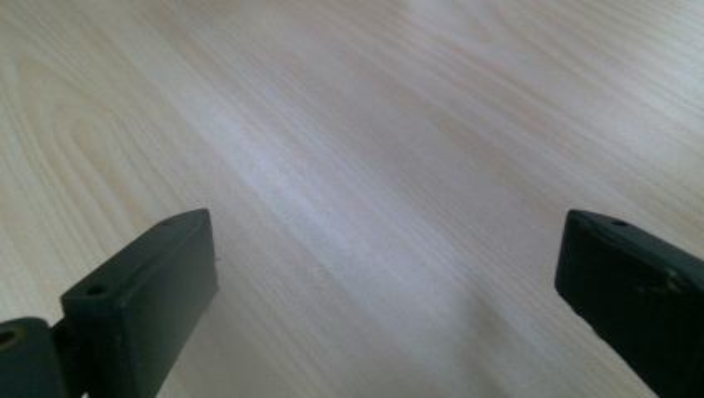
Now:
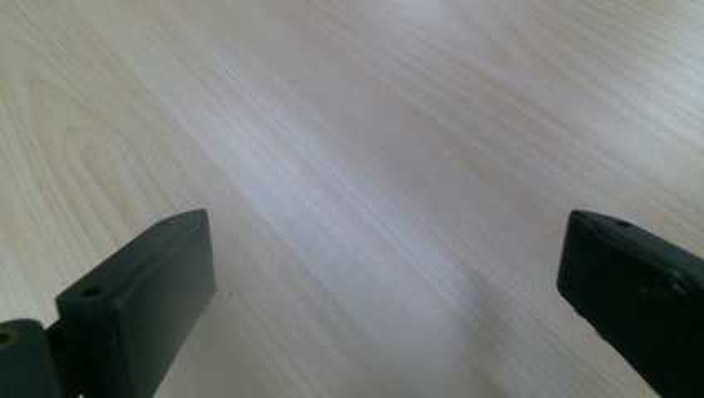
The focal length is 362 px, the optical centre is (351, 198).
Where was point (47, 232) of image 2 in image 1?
[45, 221]
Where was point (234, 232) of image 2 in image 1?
[238, 220]
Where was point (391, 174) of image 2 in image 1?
[394, 162]
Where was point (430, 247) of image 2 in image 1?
[434, 235]
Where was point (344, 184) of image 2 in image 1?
[348, 172]
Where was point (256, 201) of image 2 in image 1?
[259, 189]
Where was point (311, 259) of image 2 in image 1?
[316, 247]
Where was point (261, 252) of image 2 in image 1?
[266, 240]
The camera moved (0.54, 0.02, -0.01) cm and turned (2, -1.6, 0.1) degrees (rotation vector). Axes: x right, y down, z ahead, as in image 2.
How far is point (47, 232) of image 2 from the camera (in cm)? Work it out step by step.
Match in image 1: (45, 221)
Lens distortion: small
Corrected for the turn = (45, 221) rotated by (-2, 1.6, -0.1) degrees = (61, 234)
Shift in x = 61 - 47 = 14 px
Pixels from centre = 61 - 351 = -290 px
Depth = (focal length · move right - pixels from centre · move ahead) / shift = (362 · 0.54 - (-290) · (-0.01)) / 14 = (195.48 - 2.9) / 14 = 192.58 / 14 = 13.8 cm
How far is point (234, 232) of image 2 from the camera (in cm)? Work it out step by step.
Match in image 1: (238, 220)
Lens distortion: small
Corrected for the turn = (238, 220) rotated by (-2, 1.6, -0.1) degrees = (249, 233)
Shift in x = 249 - 234 = 15 px
Pixels from centre = 249 - 351 = -102 px
Depth = (focal length · move right - pixels from centre · move ahead) / shift = (362 · 0.54 - (-102) · (-0.01)) / 15 = (195.48 - 1.02) / 15 = 194.46 / 15 = 13.0 cm
